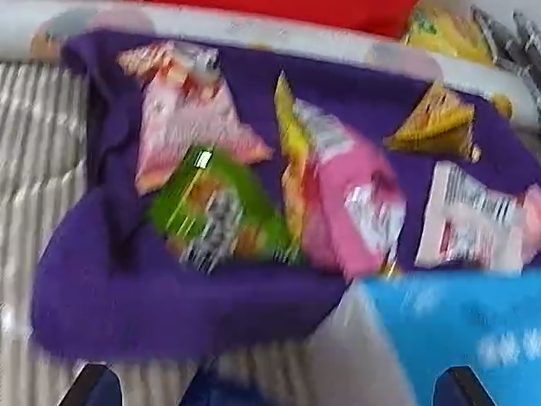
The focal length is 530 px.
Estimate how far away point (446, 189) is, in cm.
31.6
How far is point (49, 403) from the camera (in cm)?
18.7
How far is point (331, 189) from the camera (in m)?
0.226
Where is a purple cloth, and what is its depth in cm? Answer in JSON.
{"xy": [111, 291], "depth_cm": 19.0}
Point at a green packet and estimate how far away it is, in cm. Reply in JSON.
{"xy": [211, 209], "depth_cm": 22.3}
